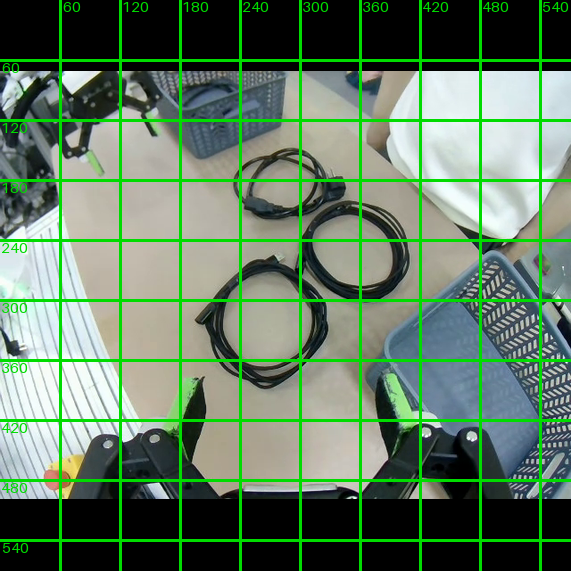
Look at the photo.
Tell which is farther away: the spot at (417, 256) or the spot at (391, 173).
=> the spot at (391, 173)
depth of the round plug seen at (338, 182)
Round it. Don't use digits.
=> fifty-one centimetres
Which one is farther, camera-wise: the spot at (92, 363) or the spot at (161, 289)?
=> the spot at (92, 363)
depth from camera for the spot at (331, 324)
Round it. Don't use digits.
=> forty-four centimetres
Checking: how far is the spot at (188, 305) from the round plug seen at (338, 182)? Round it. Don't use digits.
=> thirty-one centimetres
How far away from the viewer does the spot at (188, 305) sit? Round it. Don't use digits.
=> forty-five centimetres
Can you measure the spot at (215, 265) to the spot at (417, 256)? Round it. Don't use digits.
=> thirty-two centimetres
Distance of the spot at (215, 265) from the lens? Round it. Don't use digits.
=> forty-eight centimetres
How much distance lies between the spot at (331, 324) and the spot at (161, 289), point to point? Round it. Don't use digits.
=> twenty-five centimetres
